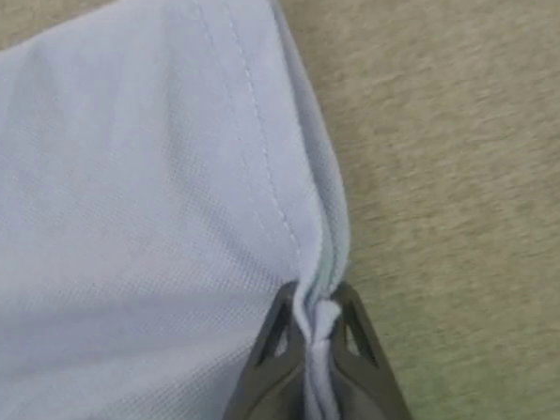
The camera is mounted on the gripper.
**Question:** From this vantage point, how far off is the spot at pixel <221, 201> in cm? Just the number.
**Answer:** 11.1

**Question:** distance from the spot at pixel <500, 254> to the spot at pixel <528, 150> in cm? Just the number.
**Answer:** 2.7

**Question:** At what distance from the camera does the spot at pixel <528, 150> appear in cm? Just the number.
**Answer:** 11.2

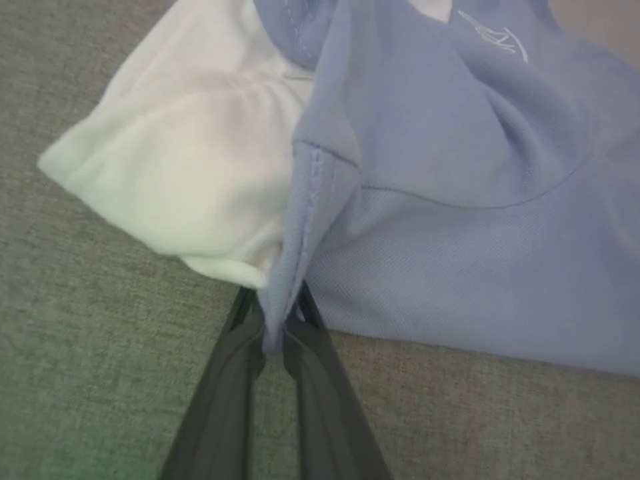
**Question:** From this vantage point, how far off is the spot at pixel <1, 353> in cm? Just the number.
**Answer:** 7.5

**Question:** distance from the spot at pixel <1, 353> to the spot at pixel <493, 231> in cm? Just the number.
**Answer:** 16.3

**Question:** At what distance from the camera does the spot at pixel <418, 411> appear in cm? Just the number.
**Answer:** 11.2

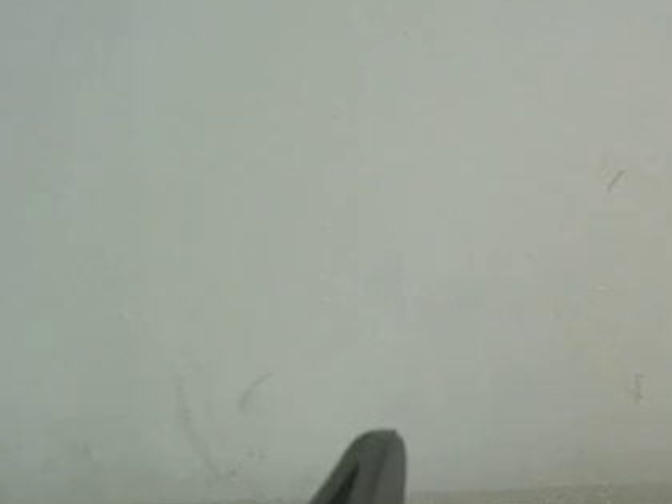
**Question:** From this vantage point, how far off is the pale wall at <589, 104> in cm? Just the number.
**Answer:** 40.2

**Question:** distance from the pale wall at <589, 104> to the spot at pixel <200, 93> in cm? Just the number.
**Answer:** 19.0

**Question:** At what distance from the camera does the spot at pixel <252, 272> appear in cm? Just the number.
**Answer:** 45.3

